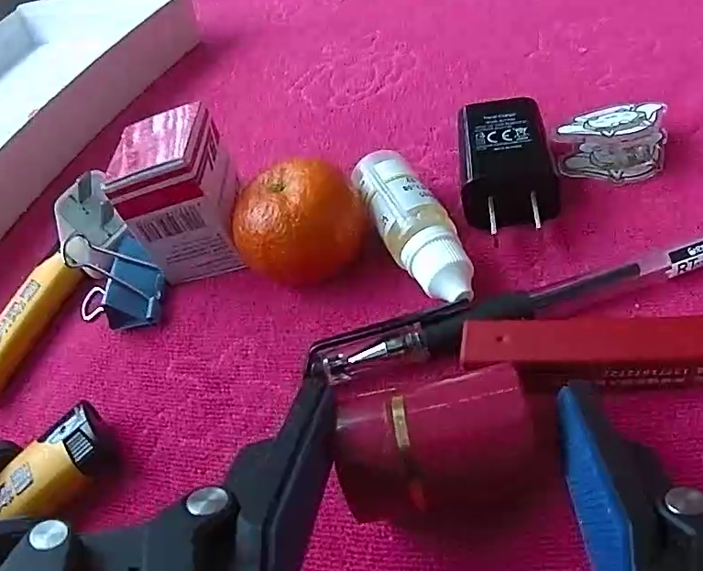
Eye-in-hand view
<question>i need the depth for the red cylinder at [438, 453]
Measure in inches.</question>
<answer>It's about 4.1 in away.</answer>
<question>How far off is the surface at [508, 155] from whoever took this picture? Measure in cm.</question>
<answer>Maybe 16.2 cm.</answer>
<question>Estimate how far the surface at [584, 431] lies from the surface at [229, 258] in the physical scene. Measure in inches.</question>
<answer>5.1 in</answer>
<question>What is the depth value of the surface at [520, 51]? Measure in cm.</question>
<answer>I'd estimate 23.4 cm.</answer>
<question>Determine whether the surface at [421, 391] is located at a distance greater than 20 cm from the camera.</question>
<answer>nope</answer>
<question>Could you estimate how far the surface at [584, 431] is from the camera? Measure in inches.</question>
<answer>Looks like 3.7 in.</answer>
